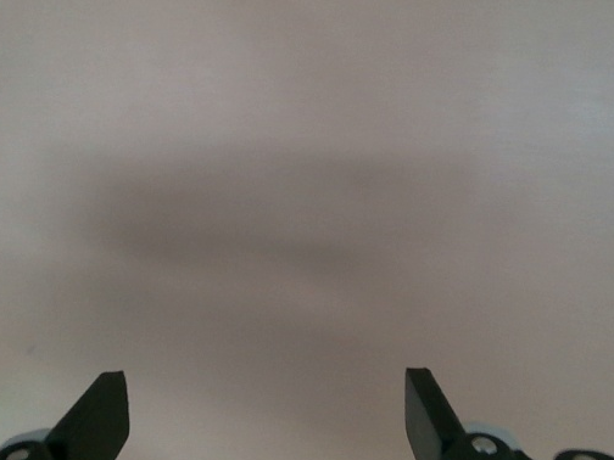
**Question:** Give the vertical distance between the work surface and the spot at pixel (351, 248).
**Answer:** 0.0 inches

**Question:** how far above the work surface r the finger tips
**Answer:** 13.5 inches

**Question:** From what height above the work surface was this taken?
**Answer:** 18.9 inches

